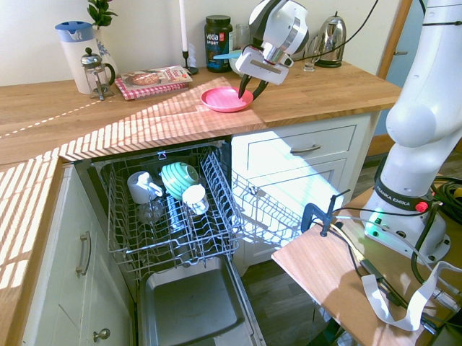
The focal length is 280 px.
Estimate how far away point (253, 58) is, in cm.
93.7
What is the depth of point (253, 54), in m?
0.92
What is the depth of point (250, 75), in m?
0.99
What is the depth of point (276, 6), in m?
0.74
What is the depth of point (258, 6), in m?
0.79
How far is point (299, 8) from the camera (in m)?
0.84
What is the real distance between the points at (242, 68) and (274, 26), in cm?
18.8
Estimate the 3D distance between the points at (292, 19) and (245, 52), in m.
0.18
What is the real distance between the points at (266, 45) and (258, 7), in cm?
14.9
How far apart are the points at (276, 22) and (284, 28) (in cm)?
2.8
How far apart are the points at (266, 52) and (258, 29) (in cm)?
13.6
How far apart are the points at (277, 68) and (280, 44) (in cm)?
17.3
